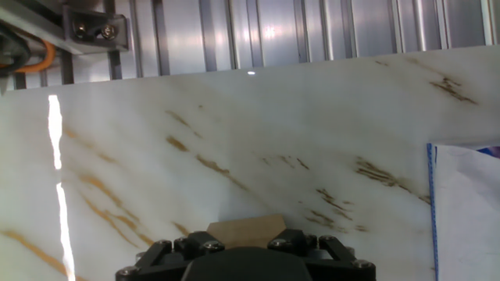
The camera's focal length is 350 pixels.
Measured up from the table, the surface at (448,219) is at 0.034 metres.
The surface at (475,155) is 0.044 metres above the table.
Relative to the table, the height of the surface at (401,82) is 0.000 metres.
